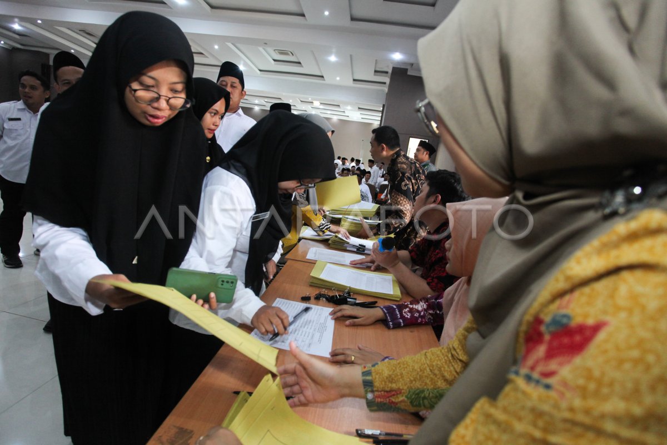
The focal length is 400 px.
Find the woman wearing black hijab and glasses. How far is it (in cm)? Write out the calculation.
Pixel: (254, 210)
Edges: (204, 332), (290, 114)
Size in the image = √((290 − 204)² + (332 − 114)²) = 234 px
Real size ≈ 68.8 cm
Distance = focal length × real size ÷ size in the image = 400 × 68.8 ÷ 234 = 117.6 cm
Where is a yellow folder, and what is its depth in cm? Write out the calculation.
Pixel: (205, 321)
Edges: (100, 280), (274, 358)
Size in the image = √((274 − 100)² + (358 − 280)²) = 191 px
Real size ≈ 30.6 cm
Distance = focal length × real size ÷ size in the image = 400 × 30.6 ÷ 191 = 64.1 cm
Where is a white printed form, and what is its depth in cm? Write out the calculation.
Pixel: (303, 329)
Edges: (253, 330), (333, 332)
Size in the image = √((333 − 253)² + (332 − 330)²) = 80 px
Real size ≈ 20.3 cm
Distance = focal length × real size ÷ size in the image = 400 × 20.3 ÷ 80 = 101.5 cm
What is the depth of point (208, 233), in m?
1.060
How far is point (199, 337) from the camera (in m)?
1.153
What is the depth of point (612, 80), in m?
0.438
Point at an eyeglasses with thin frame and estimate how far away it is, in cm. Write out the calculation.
Pixel: (156, 97)
Edges: (129, 90), (190, 105)
Size in the image = √((190 − 129)² + (105 − 90)²) = 63 px
Real size ≈ 14.1 cm
Distance = focal length × real size ÷ size in the image = 400 × 14.1 ÷ 63 = 89.5 cm
